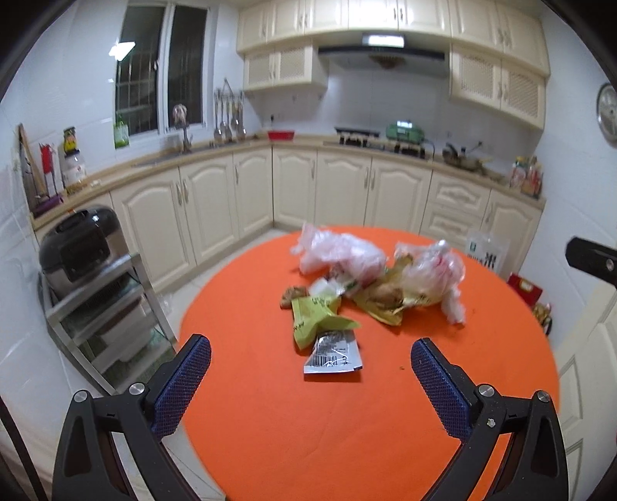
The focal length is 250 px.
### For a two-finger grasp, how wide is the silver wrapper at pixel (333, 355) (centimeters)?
6.3 cm.

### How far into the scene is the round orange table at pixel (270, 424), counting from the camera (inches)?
9.4 in.

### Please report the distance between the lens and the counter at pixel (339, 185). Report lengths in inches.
71.2 in.

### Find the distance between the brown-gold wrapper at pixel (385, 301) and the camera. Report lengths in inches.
15.2 in.

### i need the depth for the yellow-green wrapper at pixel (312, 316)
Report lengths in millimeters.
335 mm.

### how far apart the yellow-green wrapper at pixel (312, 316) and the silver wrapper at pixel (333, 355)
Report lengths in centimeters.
6.1 cm.

